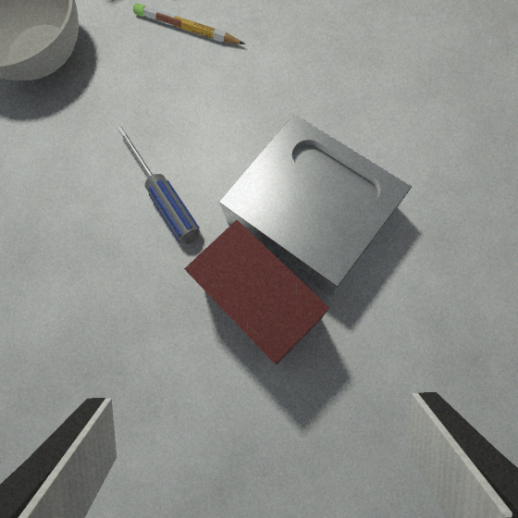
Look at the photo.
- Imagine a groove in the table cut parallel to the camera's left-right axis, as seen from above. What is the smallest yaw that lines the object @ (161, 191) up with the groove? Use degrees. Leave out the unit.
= 56
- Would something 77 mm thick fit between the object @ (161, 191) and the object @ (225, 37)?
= yes
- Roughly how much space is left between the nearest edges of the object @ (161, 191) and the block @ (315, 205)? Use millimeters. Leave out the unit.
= 22
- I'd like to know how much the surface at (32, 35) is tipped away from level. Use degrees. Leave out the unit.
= 3
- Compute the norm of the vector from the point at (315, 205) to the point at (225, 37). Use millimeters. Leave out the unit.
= 197
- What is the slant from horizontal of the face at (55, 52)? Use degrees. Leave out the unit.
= 74
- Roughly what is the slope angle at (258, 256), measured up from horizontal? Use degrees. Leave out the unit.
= 0
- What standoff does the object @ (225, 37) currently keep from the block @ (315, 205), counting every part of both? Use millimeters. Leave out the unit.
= 107
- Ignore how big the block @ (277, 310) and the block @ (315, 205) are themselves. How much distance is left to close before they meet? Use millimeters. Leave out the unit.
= 7
